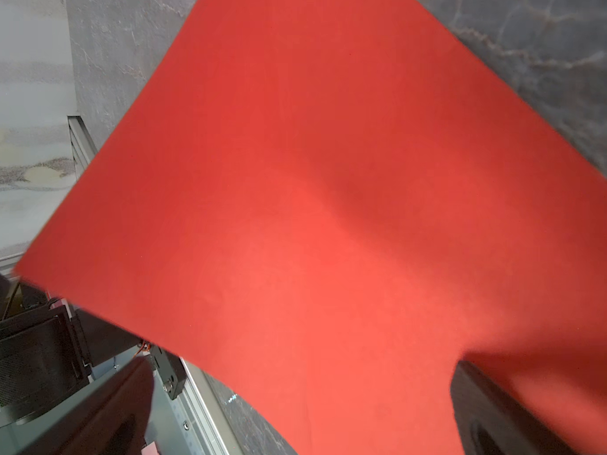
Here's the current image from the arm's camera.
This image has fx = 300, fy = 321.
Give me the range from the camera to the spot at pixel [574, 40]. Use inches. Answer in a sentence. In this image, the depth of the spot at pixel [574, 40] is roughly 2.4 in.
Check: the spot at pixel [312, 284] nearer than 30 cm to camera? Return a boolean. True
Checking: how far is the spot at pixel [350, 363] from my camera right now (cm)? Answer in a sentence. The estimated depth of the spot at pixel [350, 363] from the camera is 13.1 cm.
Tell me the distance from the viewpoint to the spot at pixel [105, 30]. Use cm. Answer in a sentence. The depth of the spot at pixel [105, 30] is 24.8 cm.
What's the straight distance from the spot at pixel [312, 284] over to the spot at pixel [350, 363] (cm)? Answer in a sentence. As the crow flies, the spot at pixel [312, 284] to the spot at pixel [350, 363] is 3.5 cm.
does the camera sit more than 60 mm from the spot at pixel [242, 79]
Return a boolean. True
